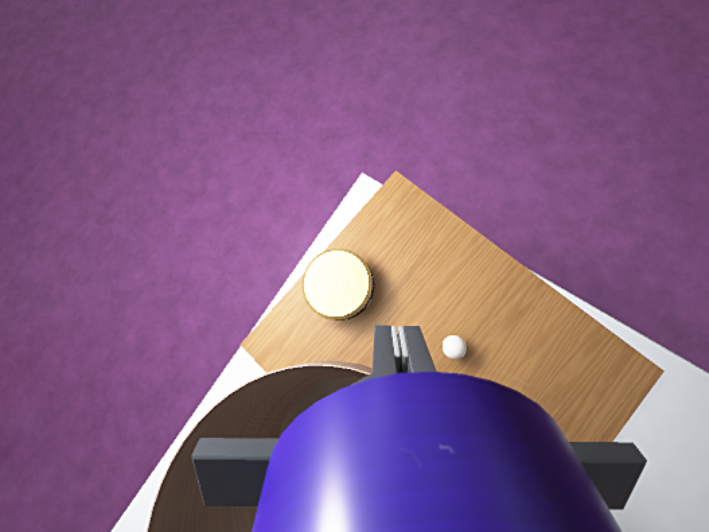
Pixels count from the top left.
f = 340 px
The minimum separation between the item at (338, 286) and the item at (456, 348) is 96 millimeters.
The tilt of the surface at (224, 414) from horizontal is 85 degrees.
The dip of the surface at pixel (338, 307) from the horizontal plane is 0 degrees.
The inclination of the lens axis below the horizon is 77 degrees.
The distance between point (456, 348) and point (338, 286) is 149 millimeters.
